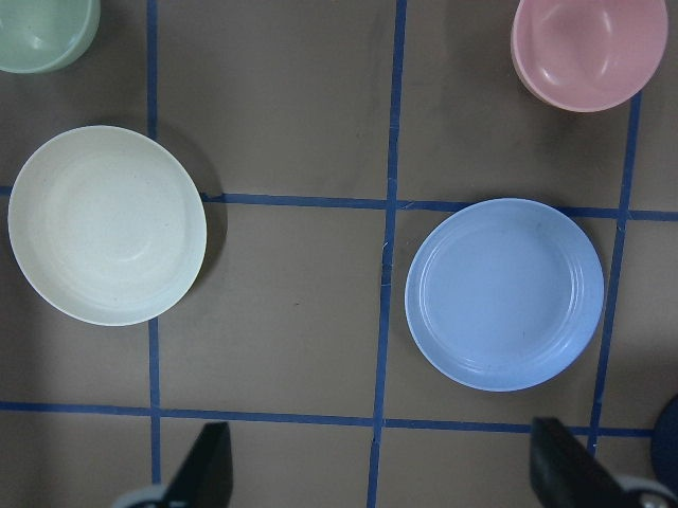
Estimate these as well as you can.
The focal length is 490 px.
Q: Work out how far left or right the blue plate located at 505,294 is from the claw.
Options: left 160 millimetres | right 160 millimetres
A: right 160 millimetres
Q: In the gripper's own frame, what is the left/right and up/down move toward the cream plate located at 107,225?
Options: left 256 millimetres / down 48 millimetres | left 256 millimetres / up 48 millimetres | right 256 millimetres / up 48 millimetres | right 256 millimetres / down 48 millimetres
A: left 256 millimetres / up 48 millimetres
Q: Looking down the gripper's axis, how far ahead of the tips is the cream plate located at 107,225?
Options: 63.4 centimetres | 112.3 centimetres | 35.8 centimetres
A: 35.8 centimetres
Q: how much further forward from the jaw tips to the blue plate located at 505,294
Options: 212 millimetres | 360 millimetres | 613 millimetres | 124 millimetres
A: 360 millimetres
